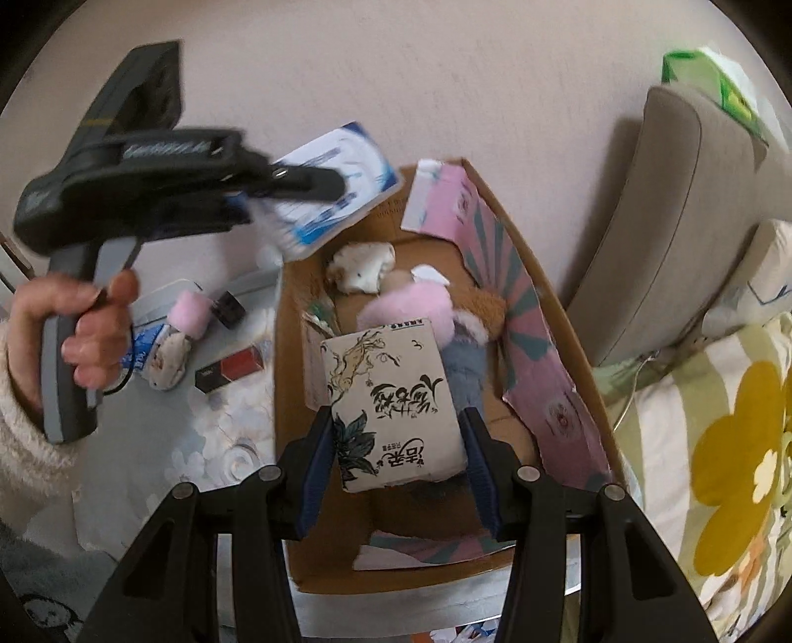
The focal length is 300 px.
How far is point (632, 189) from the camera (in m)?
0.255
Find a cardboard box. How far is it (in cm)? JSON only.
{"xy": [320, 561], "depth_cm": 12.0}
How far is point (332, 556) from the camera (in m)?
0.130
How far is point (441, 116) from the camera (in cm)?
22.9
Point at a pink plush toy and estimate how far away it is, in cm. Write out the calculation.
Pixel: (419, 300)
Edge pixels: (372, 300), (453, 319)
Size in the image = √((453 − 372)² + (319 − 300)²) = 83 px
Actual size ≈ 5.7 cm
Depth = focal length × actual size / size in the image = 300 × 5.7 / 83 = 20.6 cm
